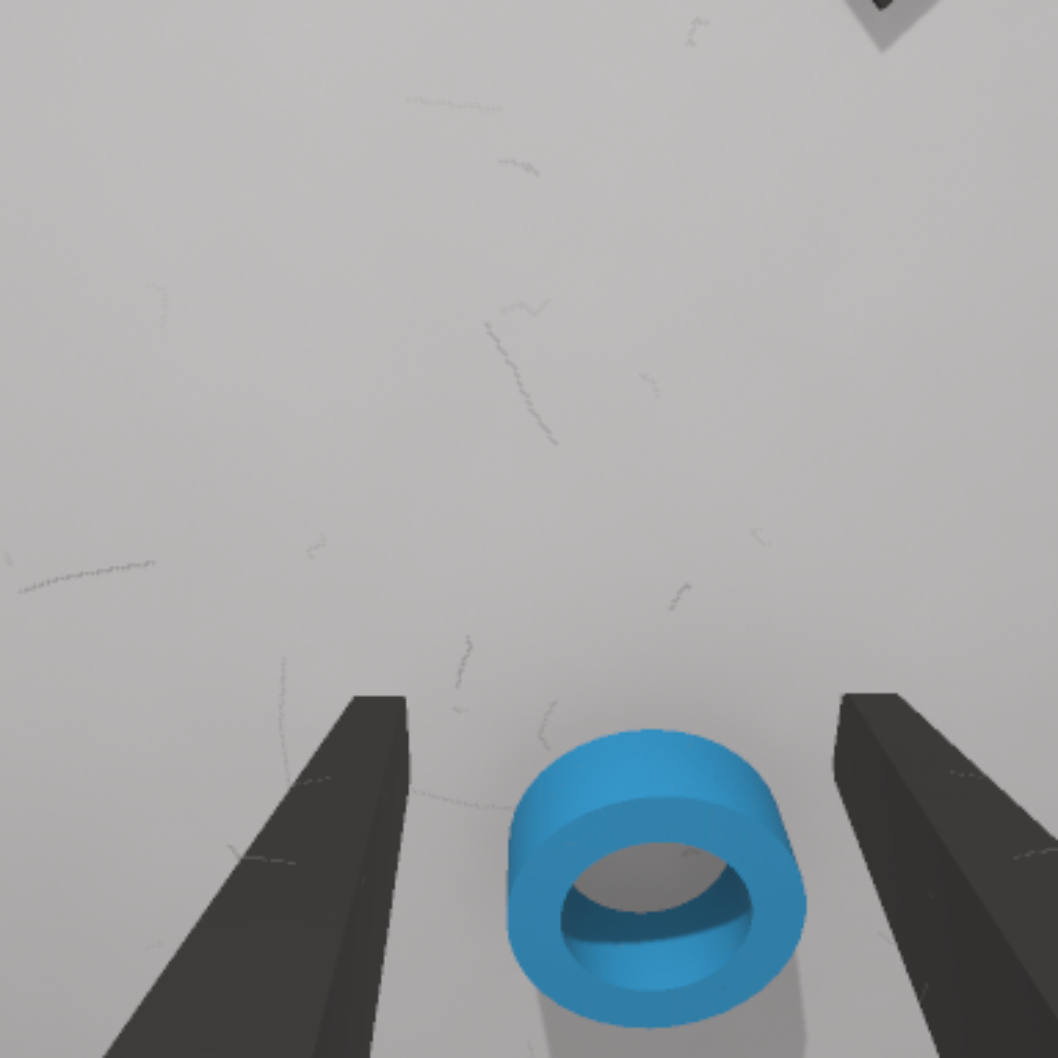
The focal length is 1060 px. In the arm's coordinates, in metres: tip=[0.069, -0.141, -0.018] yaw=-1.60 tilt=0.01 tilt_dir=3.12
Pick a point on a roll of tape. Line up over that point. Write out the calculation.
Roll of tape: at (664, 946)
Where the gripper would land: (587, 485)
Offset right in the picture ≈ 0.015 m
Offset up in the picture ≈ -0.086 m
Picture right, in the arm's axes = (cos(yaw), sin(yaw)) = (cos(-1.60), sin(-1.60)) = (-0.029, -1.000)
Picture up, in the arm's axes = (-sin(yaw), cos(yaw)) = (1.000, -0.029)
Move = offset right × picture right + offset up × picture up = 0.015 × (-0.029, -1.000) + (-0.086) × (1.000, -0.029) = (-0.086, -0.013) m
Goal = tip + move = (0.069, -0.141) + (-0.086, -0.013) = (-0.017, -0.154) m
Distance to move = √((-0.086)² + (-0.013)²) = 0.087 m
Lined up before moving (within 0.02 m)? 0.087 ≥ 0.02, so no
